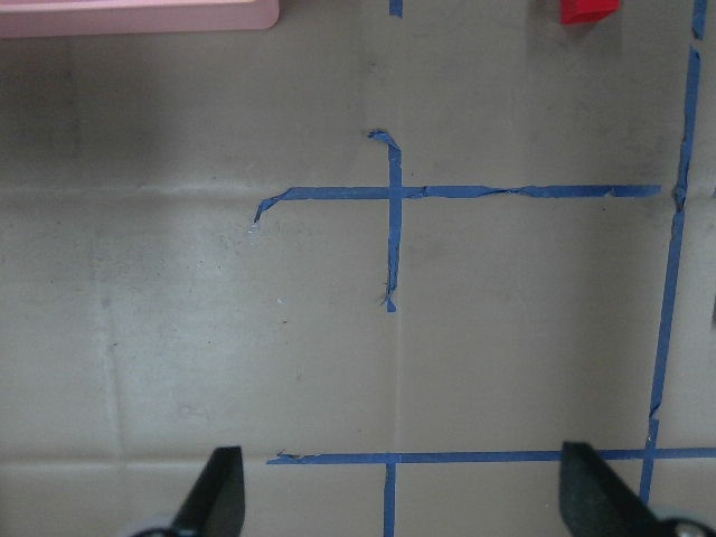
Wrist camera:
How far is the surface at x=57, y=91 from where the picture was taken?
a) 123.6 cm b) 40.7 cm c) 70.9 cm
b

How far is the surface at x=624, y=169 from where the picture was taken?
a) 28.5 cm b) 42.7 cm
b

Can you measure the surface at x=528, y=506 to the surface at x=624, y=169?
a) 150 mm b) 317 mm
b

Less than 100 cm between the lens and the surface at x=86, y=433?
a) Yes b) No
a

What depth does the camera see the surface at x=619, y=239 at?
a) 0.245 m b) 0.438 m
b

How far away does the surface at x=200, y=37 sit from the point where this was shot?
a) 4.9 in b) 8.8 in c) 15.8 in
c

